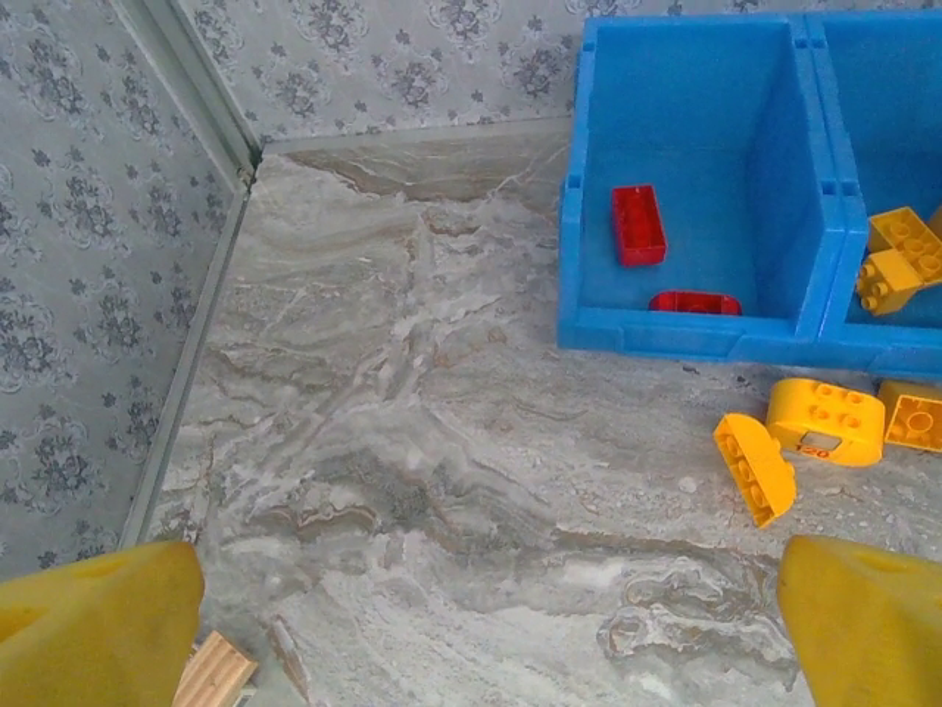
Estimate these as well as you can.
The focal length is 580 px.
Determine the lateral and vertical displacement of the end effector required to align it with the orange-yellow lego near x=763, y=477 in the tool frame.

0.158 m right, then 0.132 m down

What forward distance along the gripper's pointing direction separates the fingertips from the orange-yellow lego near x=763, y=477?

0.197 m

